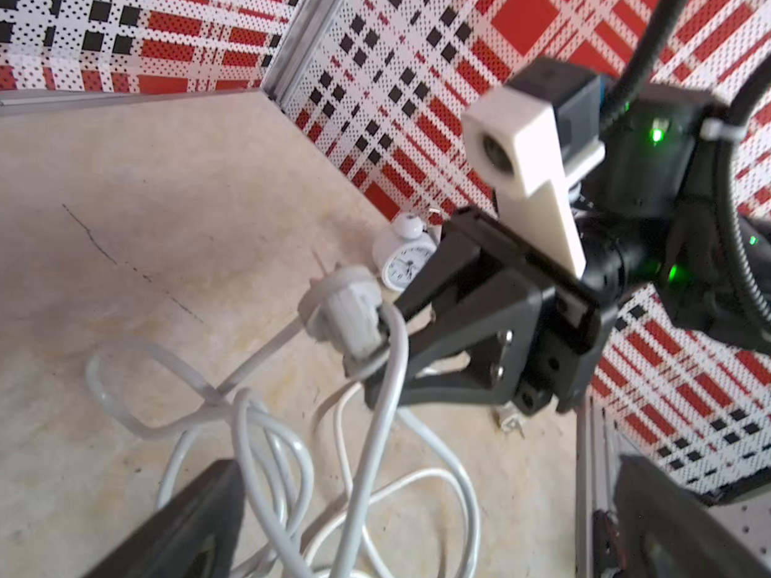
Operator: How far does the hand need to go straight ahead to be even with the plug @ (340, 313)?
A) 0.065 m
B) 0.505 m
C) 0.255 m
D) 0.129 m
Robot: A)
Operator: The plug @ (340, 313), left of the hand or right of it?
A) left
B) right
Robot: A)
